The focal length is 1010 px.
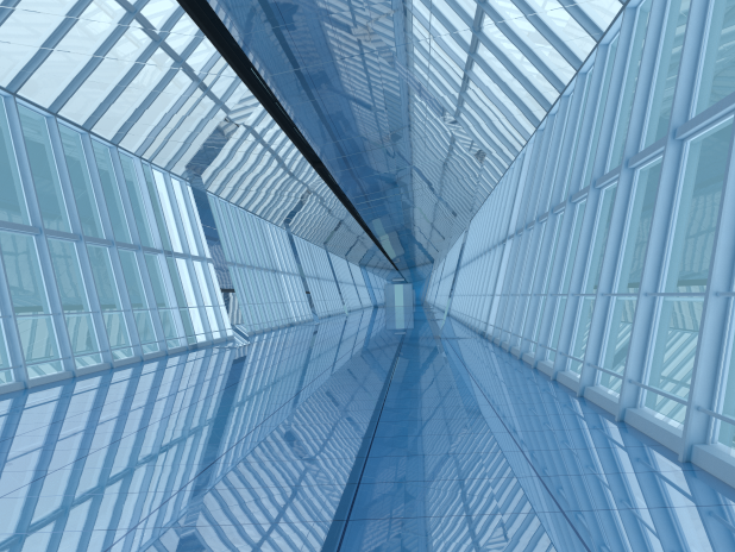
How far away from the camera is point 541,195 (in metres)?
18.4

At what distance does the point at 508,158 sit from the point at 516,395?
1481 cm

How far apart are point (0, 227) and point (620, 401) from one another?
1011 centimetres

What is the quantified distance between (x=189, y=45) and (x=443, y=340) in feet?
47.2

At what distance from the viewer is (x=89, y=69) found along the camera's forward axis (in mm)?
13092

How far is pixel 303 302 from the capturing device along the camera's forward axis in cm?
4429

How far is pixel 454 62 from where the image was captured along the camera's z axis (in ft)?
44.3

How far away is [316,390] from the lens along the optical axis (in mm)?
12348

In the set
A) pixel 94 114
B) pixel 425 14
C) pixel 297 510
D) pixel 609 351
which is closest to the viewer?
pixel 297 510

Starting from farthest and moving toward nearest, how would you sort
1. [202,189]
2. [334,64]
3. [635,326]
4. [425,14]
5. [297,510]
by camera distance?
[202,189], [334,64], [425,14], [635,326], [297,510]

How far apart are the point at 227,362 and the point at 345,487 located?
515 inches

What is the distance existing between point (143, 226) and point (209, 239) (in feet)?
47.9

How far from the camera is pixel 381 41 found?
451 inches

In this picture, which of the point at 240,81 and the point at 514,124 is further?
the point at 514,124

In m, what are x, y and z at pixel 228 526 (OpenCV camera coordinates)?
(-0.64, 1.11, 5.23)

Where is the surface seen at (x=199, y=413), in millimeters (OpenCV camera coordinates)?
(-1599, 1232, 10423)

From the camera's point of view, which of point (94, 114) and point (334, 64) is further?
point (94, 114)

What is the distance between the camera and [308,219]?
39969mm

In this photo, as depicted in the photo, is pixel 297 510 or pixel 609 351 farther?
pixel 609 351

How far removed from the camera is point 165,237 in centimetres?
4201

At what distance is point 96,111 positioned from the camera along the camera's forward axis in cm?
1729

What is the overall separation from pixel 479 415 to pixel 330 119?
7.47m

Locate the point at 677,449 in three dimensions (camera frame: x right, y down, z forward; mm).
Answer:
(1928, 1028, 6724)
